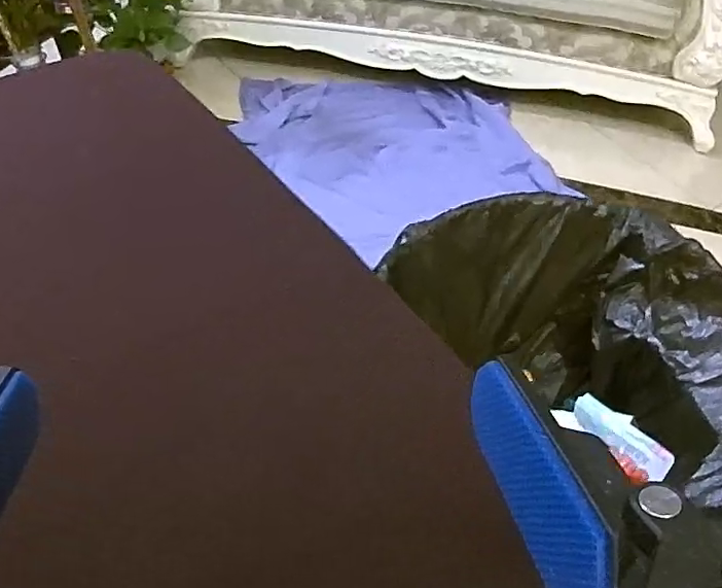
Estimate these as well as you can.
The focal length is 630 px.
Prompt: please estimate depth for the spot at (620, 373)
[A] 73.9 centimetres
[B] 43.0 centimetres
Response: [B] 43.0 centimetres

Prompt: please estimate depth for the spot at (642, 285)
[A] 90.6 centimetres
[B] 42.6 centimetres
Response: [B] 42.6 centimetres

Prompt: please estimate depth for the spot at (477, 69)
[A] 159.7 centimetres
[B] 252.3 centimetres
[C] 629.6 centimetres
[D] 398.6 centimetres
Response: [A] 159.7 centimetres

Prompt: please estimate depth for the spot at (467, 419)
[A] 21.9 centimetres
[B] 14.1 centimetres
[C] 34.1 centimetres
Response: [A] 21.9 centimetres

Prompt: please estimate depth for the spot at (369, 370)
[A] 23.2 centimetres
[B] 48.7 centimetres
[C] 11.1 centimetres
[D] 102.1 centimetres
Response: [A] 23.2 centimetres

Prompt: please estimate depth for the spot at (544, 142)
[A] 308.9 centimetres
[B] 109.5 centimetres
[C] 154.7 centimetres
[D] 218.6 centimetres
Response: [C] 154.7 centimetres

